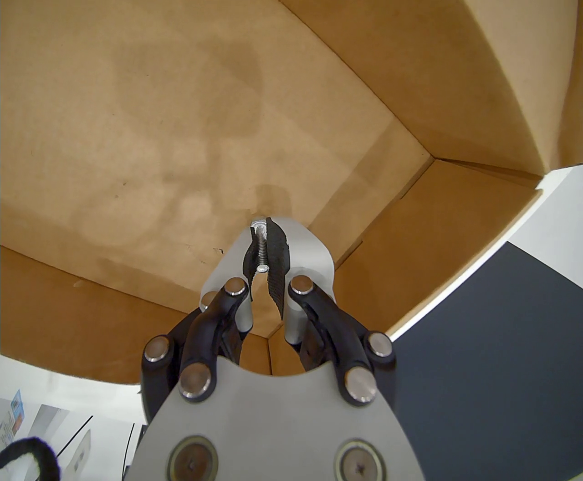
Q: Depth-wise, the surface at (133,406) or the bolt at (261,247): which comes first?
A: the bolt at (261,247)
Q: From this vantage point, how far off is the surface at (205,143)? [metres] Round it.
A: around 0.12 metres
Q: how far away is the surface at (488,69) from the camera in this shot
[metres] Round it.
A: around 0.06 metres
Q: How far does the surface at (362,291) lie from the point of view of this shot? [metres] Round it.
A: around 0.14 metres
